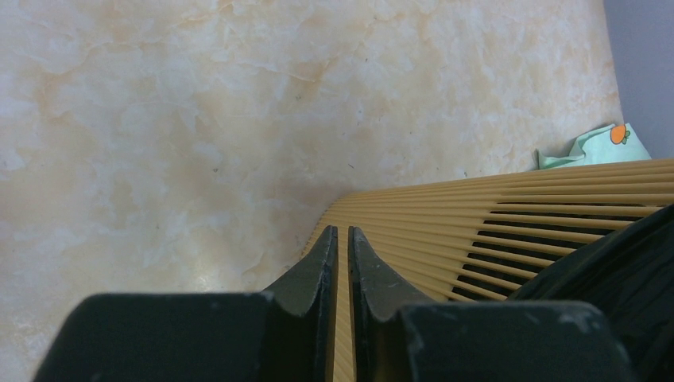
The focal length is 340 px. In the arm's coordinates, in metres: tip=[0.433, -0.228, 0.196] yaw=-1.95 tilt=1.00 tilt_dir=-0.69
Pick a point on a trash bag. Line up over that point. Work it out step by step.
Trash bag: at (610, 262)
Going straight down, the gripper lands at: (257, 222)
Offset right in the image ≈ 0.086 m
Offset up in the image ≈ -0.009 m
Image right, in the arm's axes = (cos(yaw), sin(yaw)) = (cos(-1.95), sin(-1.95)) = (-0.370, -0.929)
Image up, in the arm's axes = (-sin(yaw), cos(yaw)) = (0.929, -0.370)
Move = offset right · image right + offset up · image up = 0.086 · (-0.370, -0.929) + (-0.009) · (0.929, -0.370) = (-0.040, -0.077) m
New position = tip + move = (0.433, -0.228) + (-0.040, -0.077) = (0.393, -0.305) m
Length of the move = √((-0.040)² + (-0.077)²) = 0.087 m
Lined up before the move (within 0.02 m)? 0.087 ≥ 0.02, so no
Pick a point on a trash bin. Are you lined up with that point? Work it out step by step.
Trash bin: at (469, 235)
Going straight down, the gripper lands at: (257, 222)
Offset right in the image ≈ 0.077 m
Offset up in the image ≈ -0.003 m
Image right, in the arm's axes = (cos(yaw), sin(yaw)) = (cos(-1.95), sin(-1.95)) = (-0.370, -0.929)
Image up, in the arm's axes = (-sin(yaw), cos(yaw)) = (0.929, -0.370)
Move = offset right · image right + offset up · image up = 0.077 · (-0.370, -0.929) + (-0.003) · (0.929, -0.370) = (-0.031, -0.070) m
New position = tip + move = (0.433, -0.228) + (-0.031, -0.070) = (0.402, -0.298) m
Length of the move = √((-0.031)² + (-0.070)²) = 0.077 m
Lined up (within 0.02 m)? 0.077 ≥ 0.02, so no
